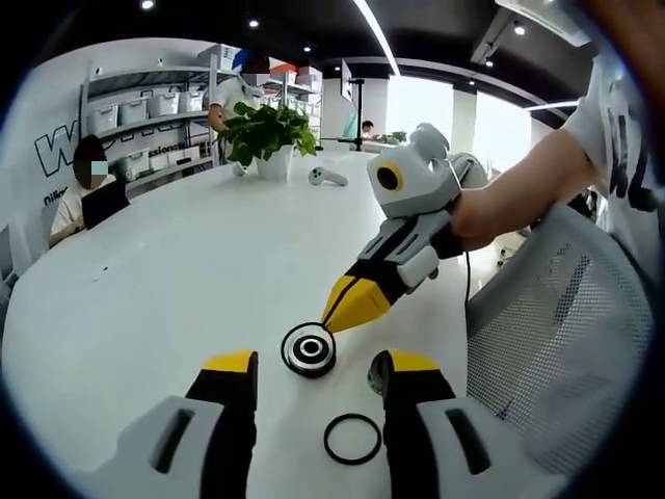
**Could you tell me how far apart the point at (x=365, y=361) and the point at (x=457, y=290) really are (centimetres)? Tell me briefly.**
Somewhere around 18.2 cm.

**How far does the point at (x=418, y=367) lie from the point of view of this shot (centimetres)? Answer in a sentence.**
I'd estimate 8.3 cm.

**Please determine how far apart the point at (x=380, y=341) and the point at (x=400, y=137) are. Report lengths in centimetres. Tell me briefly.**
Somewhere around 427.5 cm.

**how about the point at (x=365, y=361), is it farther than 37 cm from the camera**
No

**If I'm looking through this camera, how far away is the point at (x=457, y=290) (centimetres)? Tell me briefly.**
27.7 cm from the camera.

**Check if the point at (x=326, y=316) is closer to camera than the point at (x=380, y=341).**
Yes

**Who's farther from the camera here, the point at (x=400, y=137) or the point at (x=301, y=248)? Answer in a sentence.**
The point at (x=400, y=137) is the farther one.

